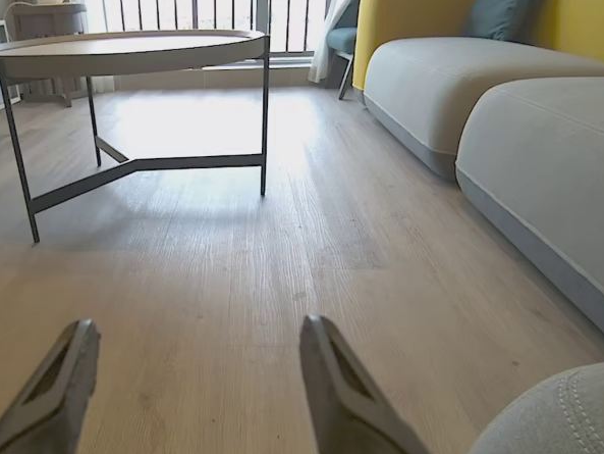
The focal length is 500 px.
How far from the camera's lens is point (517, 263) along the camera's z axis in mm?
1202

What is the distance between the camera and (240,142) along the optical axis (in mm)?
2058

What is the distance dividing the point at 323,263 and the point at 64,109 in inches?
87.51

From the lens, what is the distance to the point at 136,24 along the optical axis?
3320 mm

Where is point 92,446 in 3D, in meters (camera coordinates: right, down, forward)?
(-0.288, 0.307, 0.647)

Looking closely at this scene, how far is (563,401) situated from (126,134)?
2.13 metres

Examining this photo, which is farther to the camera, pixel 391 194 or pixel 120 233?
pixel 391 194

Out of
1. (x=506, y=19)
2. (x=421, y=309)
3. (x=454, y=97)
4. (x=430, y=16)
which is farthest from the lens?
(x=430, y=16)

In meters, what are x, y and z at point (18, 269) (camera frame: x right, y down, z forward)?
(-0.662, 0.100, 1.084)

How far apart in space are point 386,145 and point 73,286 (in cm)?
134.0

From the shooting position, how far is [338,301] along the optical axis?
1.03 m

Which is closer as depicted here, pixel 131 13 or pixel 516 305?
pixel 516 305

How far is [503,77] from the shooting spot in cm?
150.0

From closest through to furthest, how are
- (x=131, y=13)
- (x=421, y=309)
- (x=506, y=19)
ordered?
(x=421, y=309)
(x=506, y=19)
(x=131, y=13)

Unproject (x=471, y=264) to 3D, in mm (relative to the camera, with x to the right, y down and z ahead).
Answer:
(358, 84, 1190)

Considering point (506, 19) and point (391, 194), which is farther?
point (506, 19)

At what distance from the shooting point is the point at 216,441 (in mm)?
690

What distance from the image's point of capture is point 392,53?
214.2 centimetres

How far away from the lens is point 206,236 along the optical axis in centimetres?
128.0

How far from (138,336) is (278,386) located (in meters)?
0.28

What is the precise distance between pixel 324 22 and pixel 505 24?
1457 millimetres

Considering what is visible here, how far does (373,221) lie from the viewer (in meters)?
1.39

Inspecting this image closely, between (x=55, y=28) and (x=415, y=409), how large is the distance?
2942 mm
